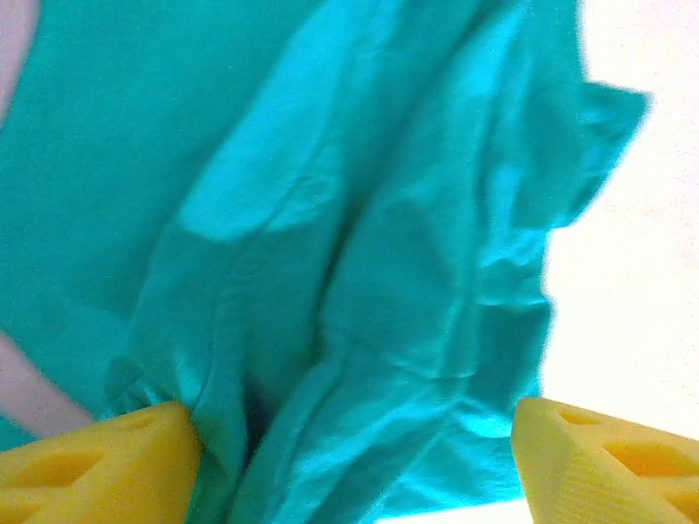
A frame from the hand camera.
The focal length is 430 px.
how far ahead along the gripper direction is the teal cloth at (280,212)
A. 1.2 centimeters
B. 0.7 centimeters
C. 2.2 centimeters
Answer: C. 2.2 centimeters
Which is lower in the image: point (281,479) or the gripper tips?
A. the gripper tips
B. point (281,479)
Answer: B. point (281,479)
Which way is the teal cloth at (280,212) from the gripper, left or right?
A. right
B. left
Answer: B. left
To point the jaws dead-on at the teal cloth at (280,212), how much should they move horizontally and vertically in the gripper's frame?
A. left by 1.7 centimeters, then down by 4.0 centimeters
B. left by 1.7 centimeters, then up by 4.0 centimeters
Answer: B. left by 1.7 centimeters, then up by 4.0 centimeters
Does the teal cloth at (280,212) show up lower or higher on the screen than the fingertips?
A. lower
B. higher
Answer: B. higher
